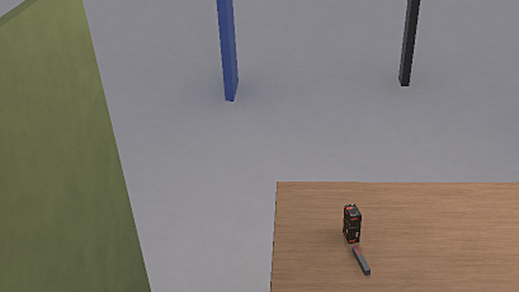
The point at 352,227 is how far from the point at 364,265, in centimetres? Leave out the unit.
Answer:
8.2
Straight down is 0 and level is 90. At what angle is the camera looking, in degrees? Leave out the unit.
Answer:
58
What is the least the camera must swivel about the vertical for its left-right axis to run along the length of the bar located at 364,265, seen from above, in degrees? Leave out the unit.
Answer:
78
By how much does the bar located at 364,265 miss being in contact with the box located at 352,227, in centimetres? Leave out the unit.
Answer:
2.1
